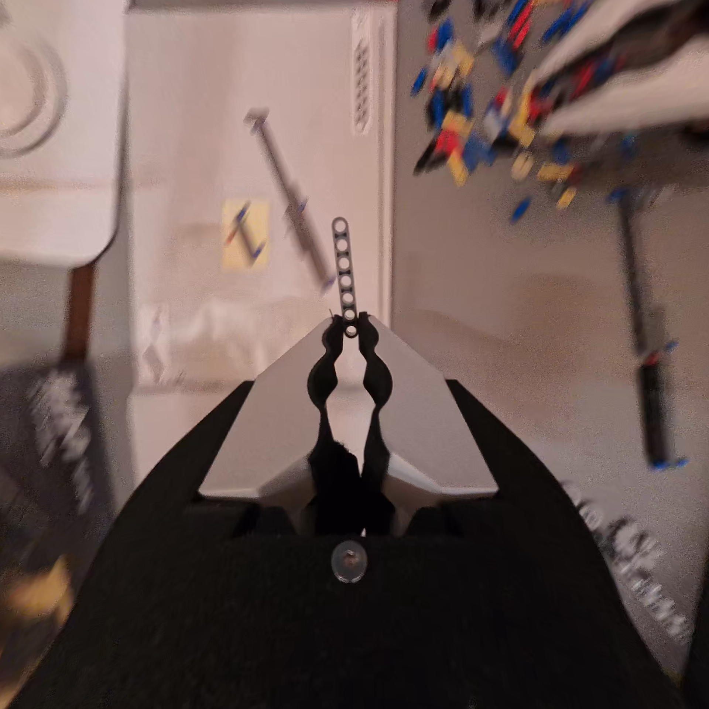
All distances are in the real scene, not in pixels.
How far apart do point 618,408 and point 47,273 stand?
17.67 inches

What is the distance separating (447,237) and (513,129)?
8.7cm

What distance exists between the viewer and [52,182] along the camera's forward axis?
22.1 centimetres

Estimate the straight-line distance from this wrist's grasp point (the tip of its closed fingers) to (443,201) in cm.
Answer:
13.6

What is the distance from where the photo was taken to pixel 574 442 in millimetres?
229

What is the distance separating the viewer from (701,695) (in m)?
0.227

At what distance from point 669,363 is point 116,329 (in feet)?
1.379

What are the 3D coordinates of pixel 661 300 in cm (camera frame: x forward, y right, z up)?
(22.0, 22.7, 4.0)

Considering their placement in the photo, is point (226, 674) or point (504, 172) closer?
point (226, 674)

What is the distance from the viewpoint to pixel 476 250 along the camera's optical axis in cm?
22.1

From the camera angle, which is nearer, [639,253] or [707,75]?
[707,75]

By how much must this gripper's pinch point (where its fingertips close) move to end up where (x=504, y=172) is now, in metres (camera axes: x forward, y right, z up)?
(0.064, 0.109, 0.118)

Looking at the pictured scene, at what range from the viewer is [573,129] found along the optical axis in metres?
0.141

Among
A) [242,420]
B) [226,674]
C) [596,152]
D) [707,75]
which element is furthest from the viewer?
[596,152]

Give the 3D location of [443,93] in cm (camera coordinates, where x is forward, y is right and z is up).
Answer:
(21.1, 6.3, 18.5)

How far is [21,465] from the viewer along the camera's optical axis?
178mm

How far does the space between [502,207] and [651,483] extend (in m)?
0.240

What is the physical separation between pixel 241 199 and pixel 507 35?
22.1 cm

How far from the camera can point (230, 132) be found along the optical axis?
21.6 cm

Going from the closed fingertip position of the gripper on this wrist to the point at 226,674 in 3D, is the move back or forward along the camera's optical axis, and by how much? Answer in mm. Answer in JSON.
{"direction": "back", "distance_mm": 114}

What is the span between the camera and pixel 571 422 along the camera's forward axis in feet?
0.747

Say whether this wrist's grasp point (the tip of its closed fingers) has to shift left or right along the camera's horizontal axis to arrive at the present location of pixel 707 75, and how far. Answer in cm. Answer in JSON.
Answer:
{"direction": "right", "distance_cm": 13.8}

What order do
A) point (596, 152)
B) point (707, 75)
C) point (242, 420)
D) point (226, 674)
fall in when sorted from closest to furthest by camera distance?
point (226, 674) < point (242, 420) < point (707, 75) < point (596, 152)

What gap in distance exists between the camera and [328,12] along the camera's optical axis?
0.686 feet

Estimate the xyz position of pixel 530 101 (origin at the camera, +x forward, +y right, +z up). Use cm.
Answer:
(20.9, 12.4, 17.8)

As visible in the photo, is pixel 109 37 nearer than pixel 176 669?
No

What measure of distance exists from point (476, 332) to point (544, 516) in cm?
18.0
